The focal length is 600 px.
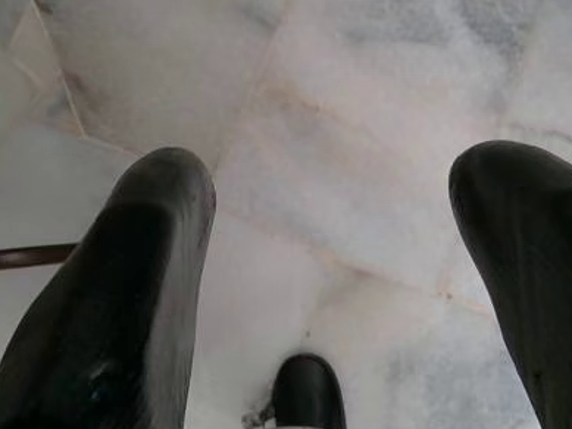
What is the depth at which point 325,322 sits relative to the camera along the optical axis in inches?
24.71

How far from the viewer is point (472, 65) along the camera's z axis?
2.128 feet

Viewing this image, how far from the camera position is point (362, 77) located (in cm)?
65.2

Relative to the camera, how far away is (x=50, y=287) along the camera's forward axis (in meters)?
0.065

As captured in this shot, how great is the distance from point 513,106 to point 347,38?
194 mm

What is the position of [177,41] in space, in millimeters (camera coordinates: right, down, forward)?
(-127, -201, 661)

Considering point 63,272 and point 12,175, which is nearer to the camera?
point 63,272

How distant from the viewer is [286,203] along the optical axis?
25.29 inches

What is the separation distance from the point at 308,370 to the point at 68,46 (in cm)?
45.6

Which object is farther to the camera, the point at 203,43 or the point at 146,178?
the point at 203,43

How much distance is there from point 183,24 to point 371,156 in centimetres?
26.5

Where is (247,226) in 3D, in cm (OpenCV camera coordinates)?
(-4.2, 1.3, 64.1)

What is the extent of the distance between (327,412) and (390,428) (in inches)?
3.42

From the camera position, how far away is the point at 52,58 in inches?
26.26

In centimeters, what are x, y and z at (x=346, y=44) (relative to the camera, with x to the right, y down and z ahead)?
(6.8, -19.2, 65.5)

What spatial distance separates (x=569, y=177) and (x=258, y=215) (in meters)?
0.564

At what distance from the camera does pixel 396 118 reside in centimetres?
64.7

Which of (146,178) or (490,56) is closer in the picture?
(146,178)

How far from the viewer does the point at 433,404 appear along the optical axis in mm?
616

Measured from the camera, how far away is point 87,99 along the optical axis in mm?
660

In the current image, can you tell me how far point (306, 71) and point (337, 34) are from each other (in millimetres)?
56
